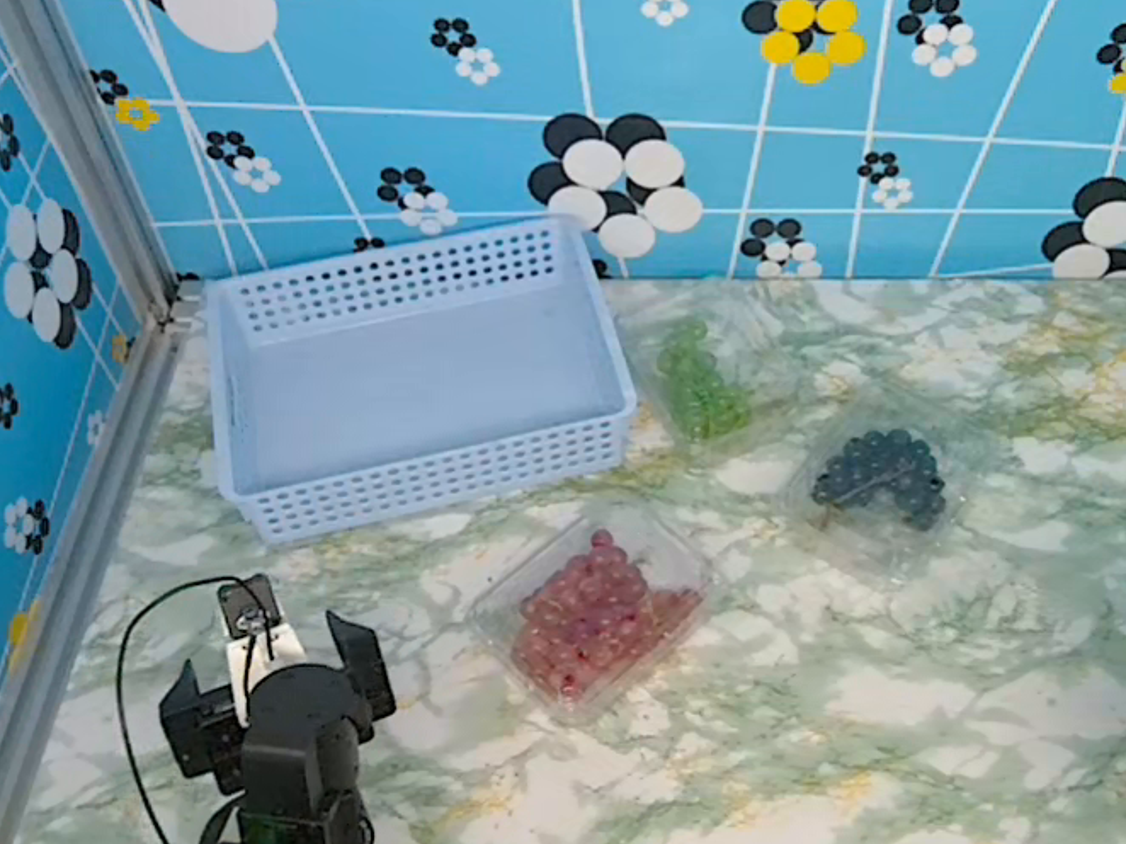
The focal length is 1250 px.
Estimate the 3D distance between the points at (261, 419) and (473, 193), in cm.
28.8
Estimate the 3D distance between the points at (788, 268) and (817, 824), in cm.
56.9
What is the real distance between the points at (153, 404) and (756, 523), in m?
0.58
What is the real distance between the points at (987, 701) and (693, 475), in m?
0.31
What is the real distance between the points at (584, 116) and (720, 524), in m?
0.39
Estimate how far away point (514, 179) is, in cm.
117.9
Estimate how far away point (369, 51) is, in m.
1.07
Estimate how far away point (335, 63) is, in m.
1.08
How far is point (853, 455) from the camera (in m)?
1.04
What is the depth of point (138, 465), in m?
1.12
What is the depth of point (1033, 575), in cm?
102.9
